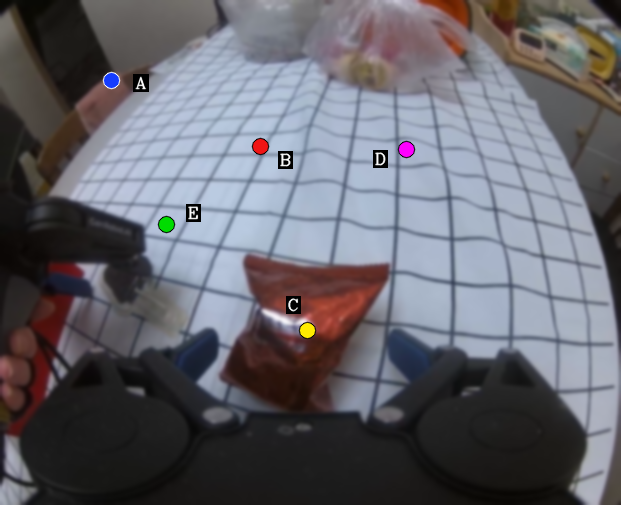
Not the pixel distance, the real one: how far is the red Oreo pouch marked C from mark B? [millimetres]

230 mm

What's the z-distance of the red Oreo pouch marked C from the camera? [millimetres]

133 mm

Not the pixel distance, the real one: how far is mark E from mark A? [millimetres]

648 mm

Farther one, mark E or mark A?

mark A

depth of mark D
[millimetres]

261 mm

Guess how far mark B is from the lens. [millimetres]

292 mm

